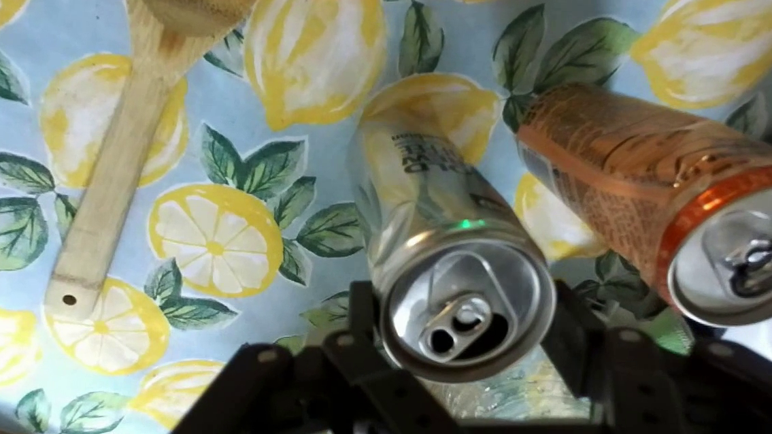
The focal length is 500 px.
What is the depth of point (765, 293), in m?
0.163
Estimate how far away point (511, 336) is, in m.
0.156
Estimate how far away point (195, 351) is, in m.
0.336
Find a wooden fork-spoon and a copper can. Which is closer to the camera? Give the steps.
Wooden fork-spoon: at (107, 184), depth ≈ 27.1 cm
Copper can: at (664, 163), depth ≈ 16.8 cm
Comparison: 16.8 < 27.1
Closer: copper can
